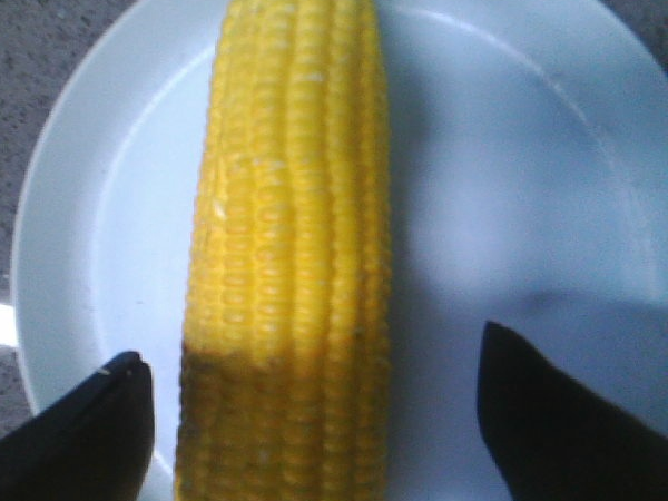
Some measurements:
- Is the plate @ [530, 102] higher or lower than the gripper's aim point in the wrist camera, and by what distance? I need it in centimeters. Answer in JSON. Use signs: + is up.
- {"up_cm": 5.4}
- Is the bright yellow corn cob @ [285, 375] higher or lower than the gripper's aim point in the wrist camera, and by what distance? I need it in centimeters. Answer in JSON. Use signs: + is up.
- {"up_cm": 0.6}
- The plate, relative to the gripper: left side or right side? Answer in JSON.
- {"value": "right"}
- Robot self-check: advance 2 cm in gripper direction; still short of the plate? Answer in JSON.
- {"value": true}
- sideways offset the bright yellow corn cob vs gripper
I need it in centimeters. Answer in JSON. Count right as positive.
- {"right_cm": -0.7}
